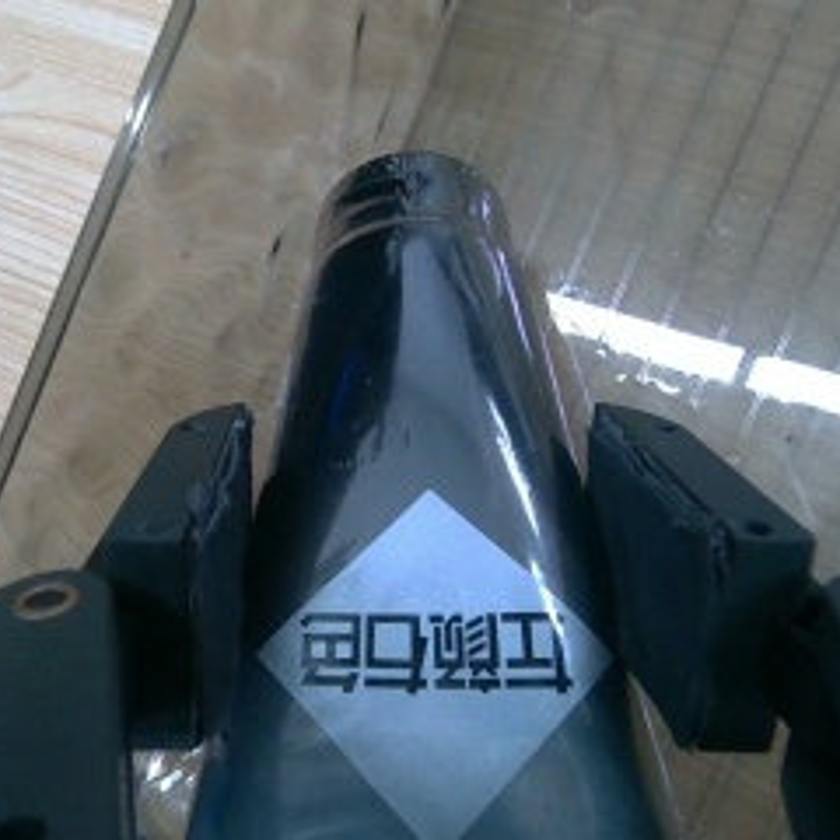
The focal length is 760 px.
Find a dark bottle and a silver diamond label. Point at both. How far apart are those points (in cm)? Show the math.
Dark bottle: at (425, 722), depth ~ 7.6 cm
Silver diamond label: at (435, 659), depth ~ 7.9 cm
Offset in the image plane ~ 0.6 cm
Depth offset = 7.9 - 7.6 = 0.3 cm
Straight-line distance = sqrt(offset in the image plane**2 + depth offset**2) = sqrt(0.6**2 + 0.3**2) = 0.7 cm
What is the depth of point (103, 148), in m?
0.210
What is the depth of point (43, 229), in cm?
21.5
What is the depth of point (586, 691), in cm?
7.9
